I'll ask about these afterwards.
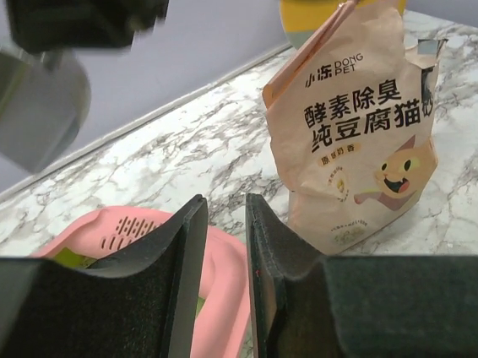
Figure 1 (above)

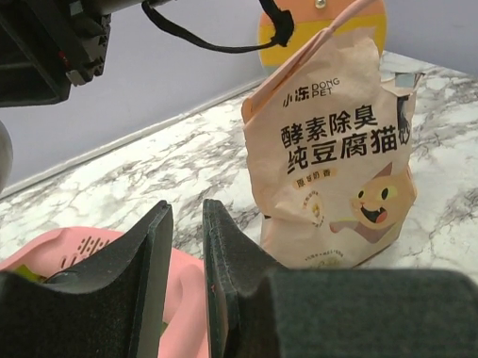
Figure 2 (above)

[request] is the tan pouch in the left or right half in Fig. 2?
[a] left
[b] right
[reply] [b] right
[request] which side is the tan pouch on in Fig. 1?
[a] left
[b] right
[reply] [b] right
